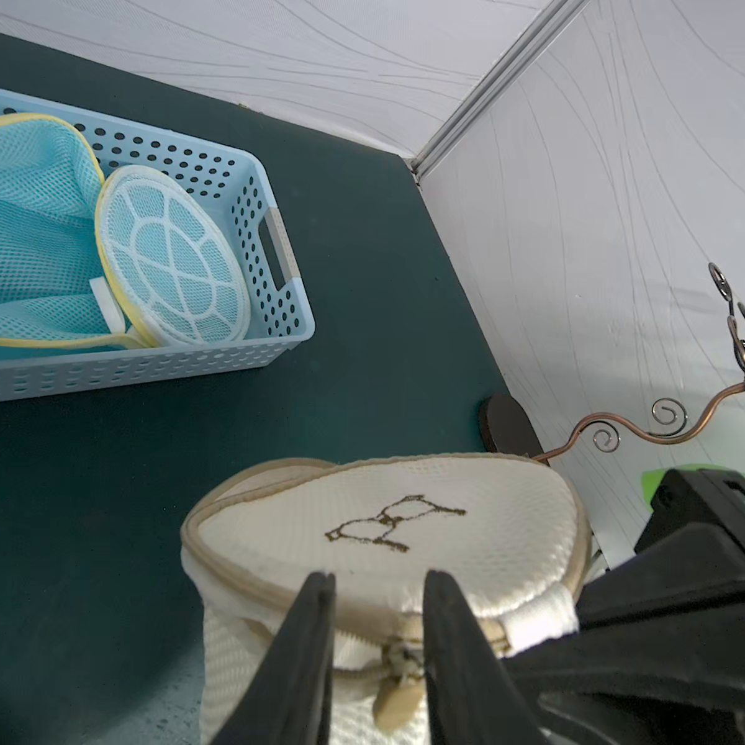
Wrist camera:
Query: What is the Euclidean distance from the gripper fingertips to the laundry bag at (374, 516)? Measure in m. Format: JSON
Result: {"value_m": 0.056}
